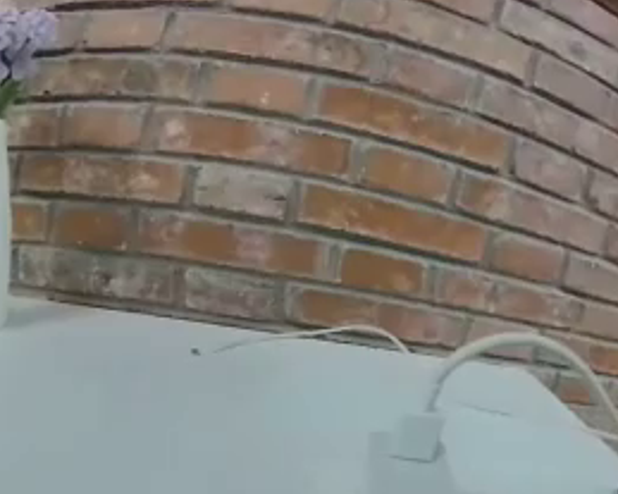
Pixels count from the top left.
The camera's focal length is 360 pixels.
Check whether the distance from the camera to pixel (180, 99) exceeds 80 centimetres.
no
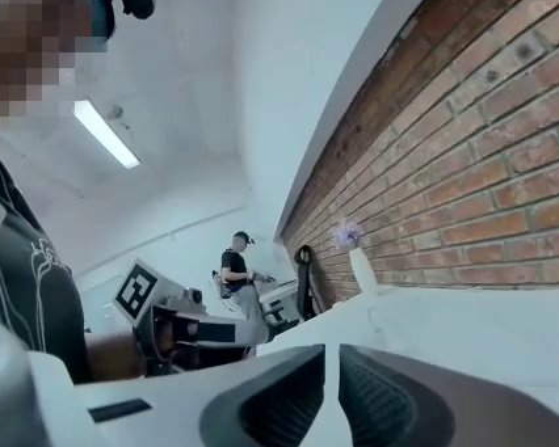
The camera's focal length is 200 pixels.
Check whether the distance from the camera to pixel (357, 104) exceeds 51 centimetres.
yes
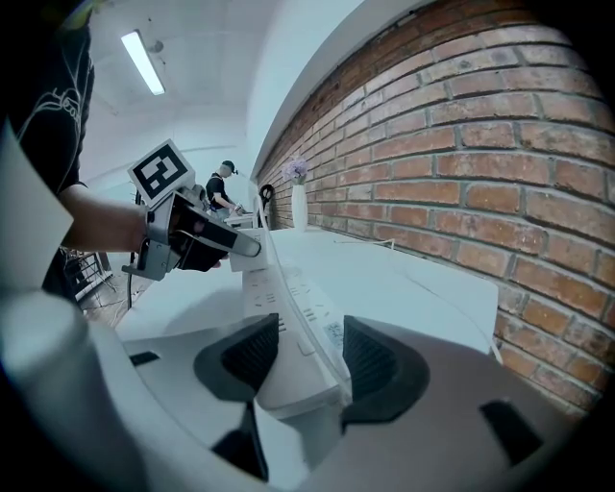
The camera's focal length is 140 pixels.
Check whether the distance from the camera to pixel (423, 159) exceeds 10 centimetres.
yes
